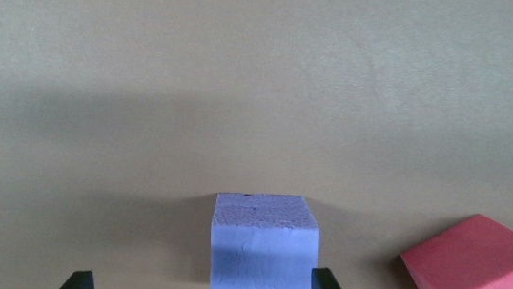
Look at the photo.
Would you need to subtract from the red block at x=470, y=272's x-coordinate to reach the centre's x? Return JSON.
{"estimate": "yes"}

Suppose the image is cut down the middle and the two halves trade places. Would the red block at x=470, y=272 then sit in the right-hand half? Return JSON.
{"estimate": "no"}

